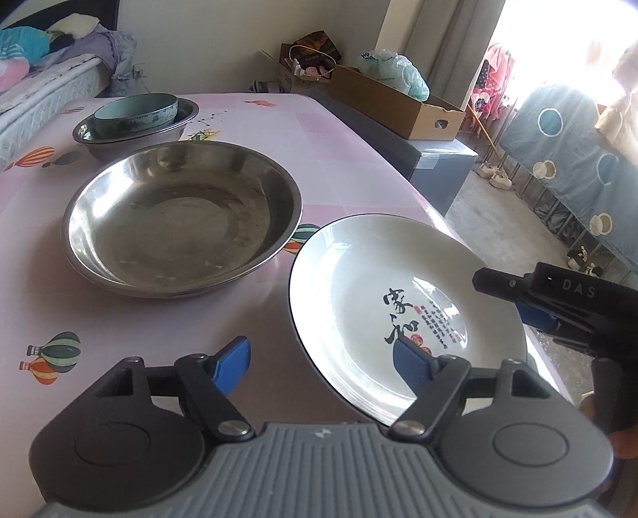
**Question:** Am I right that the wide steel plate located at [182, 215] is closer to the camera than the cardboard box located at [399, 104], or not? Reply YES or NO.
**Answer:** YES

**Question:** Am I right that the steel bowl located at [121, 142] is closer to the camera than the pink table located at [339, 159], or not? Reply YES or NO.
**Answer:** YES

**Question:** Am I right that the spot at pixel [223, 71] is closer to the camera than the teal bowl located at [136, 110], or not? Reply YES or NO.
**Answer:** NO

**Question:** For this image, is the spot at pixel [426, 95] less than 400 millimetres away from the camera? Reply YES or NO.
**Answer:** NO

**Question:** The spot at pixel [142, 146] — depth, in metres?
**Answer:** 0.255 metres

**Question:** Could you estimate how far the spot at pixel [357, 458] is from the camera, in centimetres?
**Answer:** 5.1 centimetres

